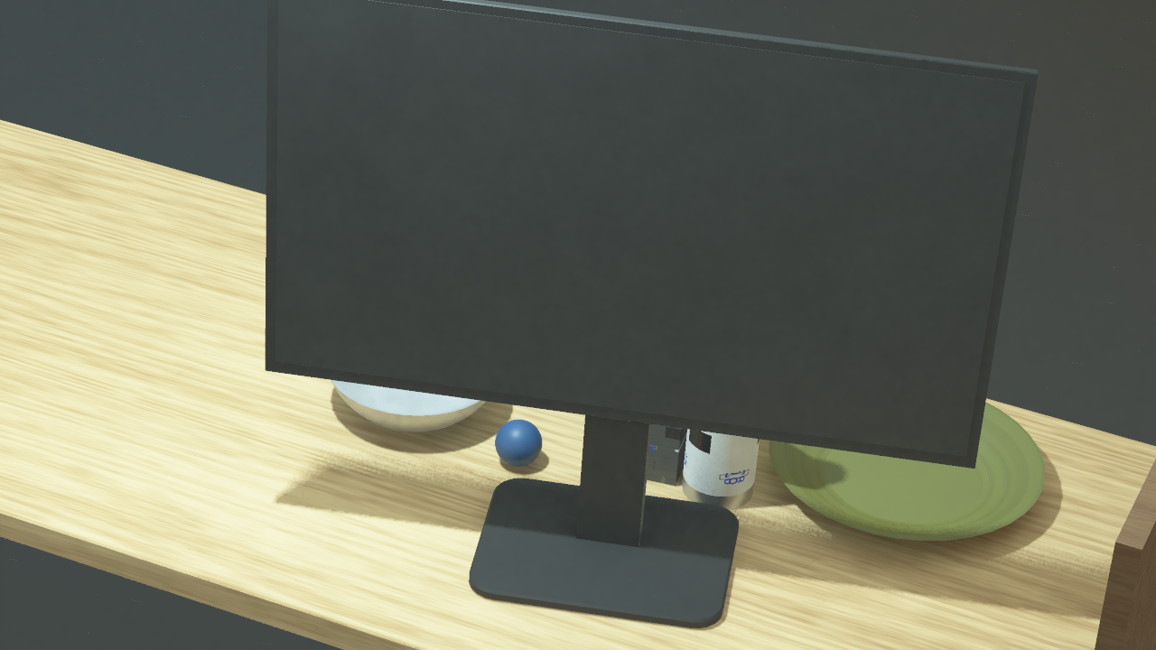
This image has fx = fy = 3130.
Can you tell how far the ball @ x=518, y=442 is from the camera? 2.80 m
How far does the monitor @ x=637, y=255 lie from the point of view of this shot? 2.55 m
Is the spot at pixel x=798, y=442 farther from the camera than the spot at pixel x=1021, y=403? no
Q: distance between the monitor @ x=637, y=255 and the ball @ x=518, y=442? 0.32 m
I want to know how far the spot at pixel x=1021, y=403 is from the spot at pixel x=995, y=398. 0.04 m
